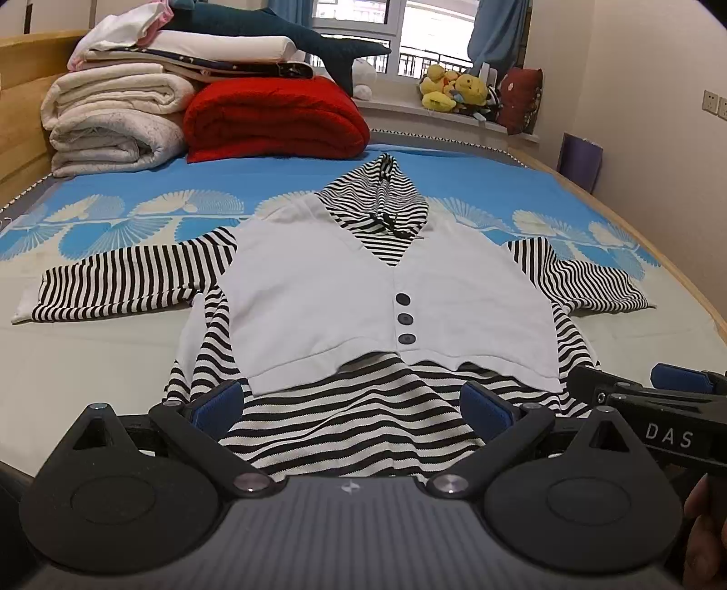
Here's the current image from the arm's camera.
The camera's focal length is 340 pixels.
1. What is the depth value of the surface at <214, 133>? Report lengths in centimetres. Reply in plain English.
The z-distance from the camera to the surface at <214, 133> is 86.6 cm.
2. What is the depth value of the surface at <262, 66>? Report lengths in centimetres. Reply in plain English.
The z-distance from the camera to the surface at <262, 66> is 83.9 cm.
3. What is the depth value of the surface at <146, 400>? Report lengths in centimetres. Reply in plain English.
The z-distance from the camera to the surface at <146, 400> is 29.1 cm.
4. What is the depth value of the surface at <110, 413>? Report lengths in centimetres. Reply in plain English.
The z-distance from the camera to the surface at <110, 413> is 7.6 cm.
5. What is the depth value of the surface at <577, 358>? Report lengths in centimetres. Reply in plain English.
The z-distance from the camera to the surface at <577, 358> is 35.5 cm.
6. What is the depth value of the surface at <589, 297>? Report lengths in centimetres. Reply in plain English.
The z-distance from the camera to the surface at <589, 297> is 51.4 cm.
